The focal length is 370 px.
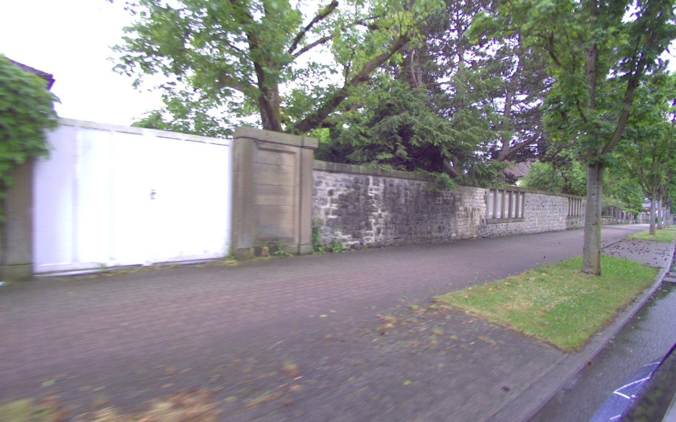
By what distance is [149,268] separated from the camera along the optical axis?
19.3 ft

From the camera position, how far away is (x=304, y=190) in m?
7.90

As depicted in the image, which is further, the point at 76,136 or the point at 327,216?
the point at 327,216

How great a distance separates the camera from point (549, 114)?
925 cm

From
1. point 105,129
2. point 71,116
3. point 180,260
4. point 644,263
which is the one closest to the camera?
point 71,116

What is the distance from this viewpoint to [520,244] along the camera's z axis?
42.1 ft

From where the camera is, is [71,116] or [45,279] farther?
[71,116]

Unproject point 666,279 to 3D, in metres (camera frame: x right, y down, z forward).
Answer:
(7.54, 1.52, 8.75)

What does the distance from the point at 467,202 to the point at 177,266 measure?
1064 cm

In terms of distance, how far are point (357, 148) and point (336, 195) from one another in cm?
374

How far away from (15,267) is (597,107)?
11.1 metres

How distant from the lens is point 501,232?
16.3m

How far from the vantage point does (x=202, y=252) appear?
22.3ft

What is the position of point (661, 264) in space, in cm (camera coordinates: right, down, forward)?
(926, 148, 1089)

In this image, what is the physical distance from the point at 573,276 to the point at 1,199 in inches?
388

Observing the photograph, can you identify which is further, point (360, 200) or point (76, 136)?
point (360, 200)

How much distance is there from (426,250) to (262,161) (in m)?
5.00

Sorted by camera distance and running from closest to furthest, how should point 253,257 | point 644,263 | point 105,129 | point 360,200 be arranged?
point 105,129 < point 253,257 < point 360,200 < point 644,263

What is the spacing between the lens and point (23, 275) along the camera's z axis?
4785 mm

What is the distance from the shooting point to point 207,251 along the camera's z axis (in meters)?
6.82

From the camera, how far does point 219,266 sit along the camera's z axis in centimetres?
660

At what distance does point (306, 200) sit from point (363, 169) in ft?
7.12

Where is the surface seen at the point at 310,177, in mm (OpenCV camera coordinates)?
(-599, -696, 8003)
